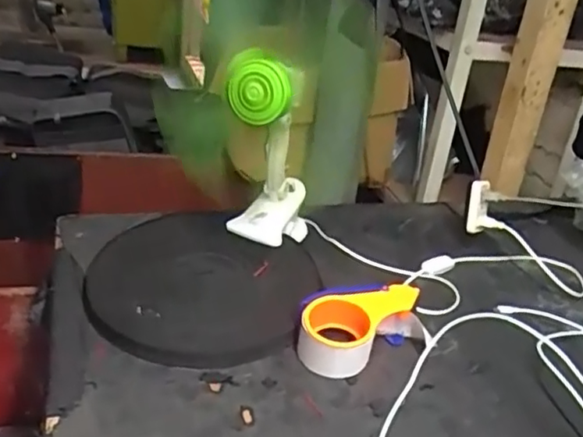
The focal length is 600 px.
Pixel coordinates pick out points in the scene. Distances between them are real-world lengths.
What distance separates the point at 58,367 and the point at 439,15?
1094 millimetres

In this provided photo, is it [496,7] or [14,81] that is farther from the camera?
[14,81]

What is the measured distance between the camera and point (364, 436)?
1.915 feet

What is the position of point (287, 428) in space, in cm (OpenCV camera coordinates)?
(-0.4, 20.7, 58.9)

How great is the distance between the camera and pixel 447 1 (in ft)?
4.40

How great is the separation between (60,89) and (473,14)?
3.232 feet

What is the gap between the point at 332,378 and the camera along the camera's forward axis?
0.65 m

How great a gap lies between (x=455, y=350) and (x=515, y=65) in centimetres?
72.0

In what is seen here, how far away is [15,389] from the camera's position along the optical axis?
1045 mm

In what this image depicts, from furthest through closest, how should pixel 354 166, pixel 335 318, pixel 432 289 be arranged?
1. pixel 354 166
2. pixel 432 289
3. pixel 335 318

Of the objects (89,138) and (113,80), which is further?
(113,80)

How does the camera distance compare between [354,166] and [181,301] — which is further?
[354,166]

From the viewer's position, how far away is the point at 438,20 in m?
1.33

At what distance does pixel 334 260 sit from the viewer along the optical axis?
866mm

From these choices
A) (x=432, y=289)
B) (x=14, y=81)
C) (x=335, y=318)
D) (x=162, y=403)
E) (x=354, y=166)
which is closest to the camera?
(x=162, y=403)

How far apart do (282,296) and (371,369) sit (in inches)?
5.48

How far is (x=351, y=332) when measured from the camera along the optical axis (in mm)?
683

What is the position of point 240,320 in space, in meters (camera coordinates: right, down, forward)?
(-0.056, 0.112, 0.661)

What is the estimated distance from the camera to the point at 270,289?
29.55 inches

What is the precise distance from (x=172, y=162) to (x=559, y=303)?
1052 millimetres

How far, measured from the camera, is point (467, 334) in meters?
0.73

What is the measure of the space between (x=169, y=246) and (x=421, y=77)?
115.1 centimetres

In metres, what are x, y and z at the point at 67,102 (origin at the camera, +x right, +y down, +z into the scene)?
(-0.552, -0.286, 1.493)
